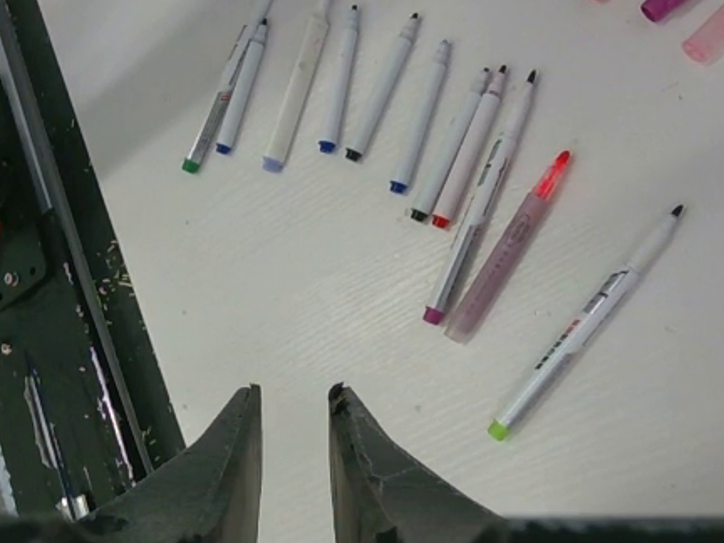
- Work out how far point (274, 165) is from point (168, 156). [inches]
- Approx. 3.5 inches
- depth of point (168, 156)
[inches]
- Approx. 17.2 inches
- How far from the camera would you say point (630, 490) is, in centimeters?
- Approx. 29.6 centimeters
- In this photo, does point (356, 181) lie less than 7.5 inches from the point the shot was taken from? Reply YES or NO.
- NO
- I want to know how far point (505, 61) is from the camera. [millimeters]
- Approx. 350 millimeters
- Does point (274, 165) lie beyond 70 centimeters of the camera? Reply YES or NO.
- NO
